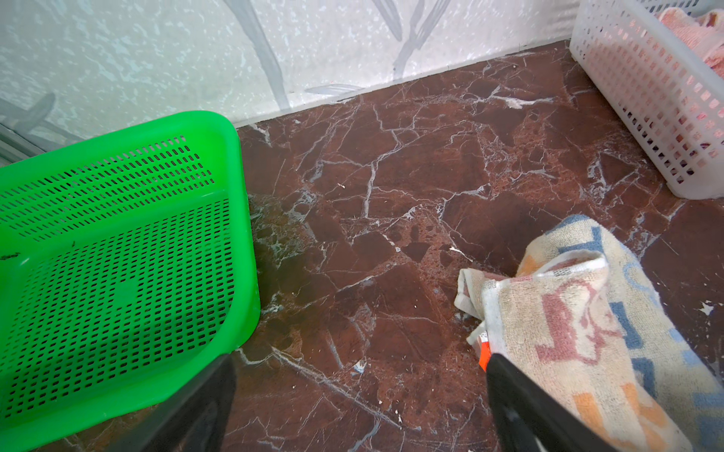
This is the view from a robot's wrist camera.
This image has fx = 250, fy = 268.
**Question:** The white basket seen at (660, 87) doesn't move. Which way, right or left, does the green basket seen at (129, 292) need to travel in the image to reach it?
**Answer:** right

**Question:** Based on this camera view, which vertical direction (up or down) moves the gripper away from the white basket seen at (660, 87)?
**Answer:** down

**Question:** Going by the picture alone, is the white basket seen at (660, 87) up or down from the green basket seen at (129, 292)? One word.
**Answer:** up

